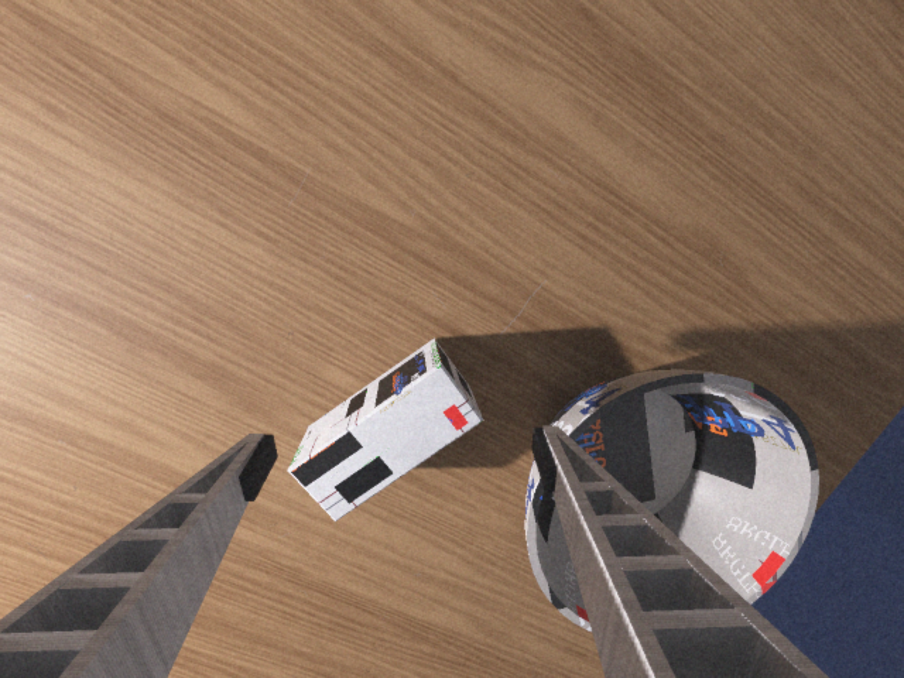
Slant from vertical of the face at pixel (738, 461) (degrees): 24
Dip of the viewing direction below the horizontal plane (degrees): 75
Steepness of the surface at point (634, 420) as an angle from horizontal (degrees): 0
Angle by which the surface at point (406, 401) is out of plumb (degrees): 89
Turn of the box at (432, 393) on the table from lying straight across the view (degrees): 35
